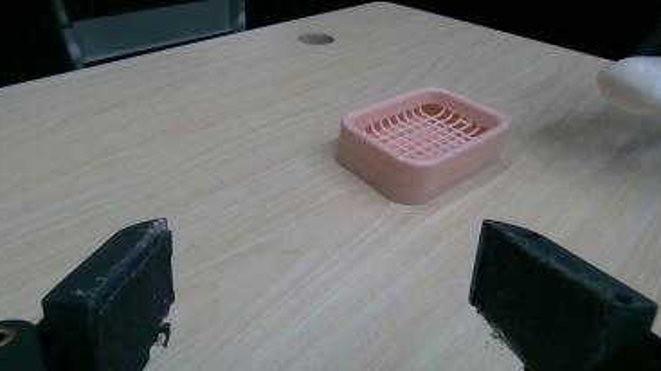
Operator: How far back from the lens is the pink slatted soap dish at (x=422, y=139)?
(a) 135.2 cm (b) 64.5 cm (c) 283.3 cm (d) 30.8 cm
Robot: (d)
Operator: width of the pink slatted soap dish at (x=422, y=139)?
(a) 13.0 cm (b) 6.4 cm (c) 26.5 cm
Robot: (a)
